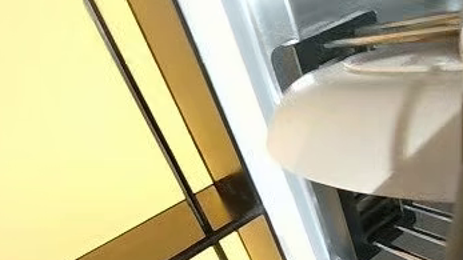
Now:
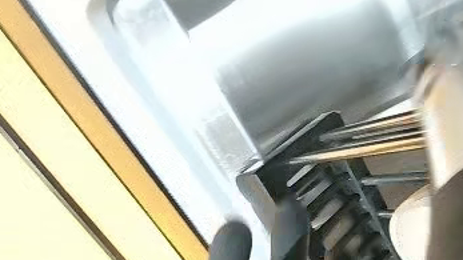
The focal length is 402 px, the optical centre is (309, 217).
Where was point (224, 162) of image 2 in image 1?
[266, 37]
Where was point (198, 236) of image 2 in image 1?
[223, 114]
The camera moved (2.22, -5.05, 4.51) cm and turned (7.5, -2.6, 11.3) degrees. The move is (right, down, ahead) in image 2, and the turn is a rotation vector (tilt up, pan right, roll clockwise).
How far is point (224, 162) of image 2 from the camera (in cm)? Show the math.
Same point in image 1: (266, 37)
Lens distortion: small
Without the rotation = (266, 37) rotated by (-7.5, 2.6, -11.3) degrees = (258, 107)
Disparity in y = 107 − 162 = -55 px
Pixels from centre = 107 − 217 = -110 px
Depth = (focal length × move down − pixels from centre × move ahead) ÷ disparity = (402 × (-5.05) − (-110) × 4.51) ÷ (-55) = (-2030.1 − (-496.1)) ÷ (-55) = -1534 ÷ (-55) = 27.9 cm
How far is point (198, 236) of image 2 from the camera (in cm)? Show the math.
Same point in image 1: (223, 114)
Lens distortion: small
Without the rotation = (223, 114) rotated by (-7.5, 2.6, -11.3) degrees = (231, 185)
Disparity in y = 185 − 236 = -51 px
Pixels from centre = 185 − 217 = -32 px
Depth = (focal length × move down − pixels from centre × move ahead) ÷ disparity = (402 × (-5.05) − (-32) × 4.51) ÷ (-51) = (-2030.1 − (-144.32)) ÷ (-51) = -1885.78 ÷ (-51) = 37.0 cm
